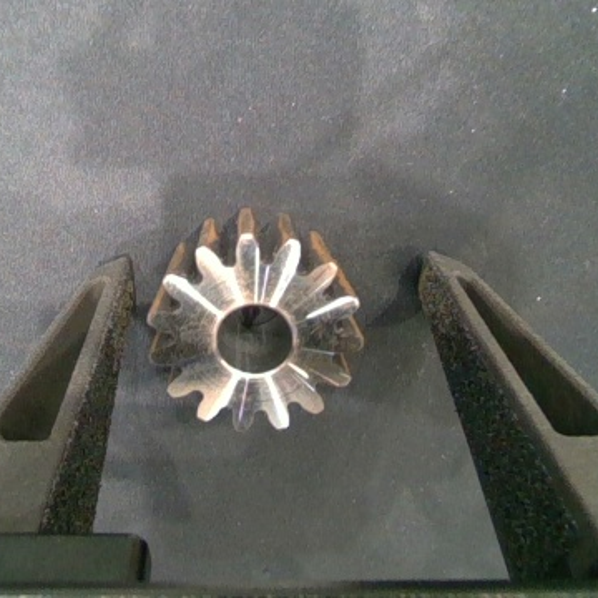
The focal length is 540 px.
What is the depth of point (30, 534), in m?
0.062
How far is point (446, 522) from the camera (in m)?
0.151
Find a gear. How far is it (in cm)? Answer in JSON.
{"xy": [253, 323], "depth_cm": 11.8}
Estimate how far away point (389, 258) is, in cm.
12.3
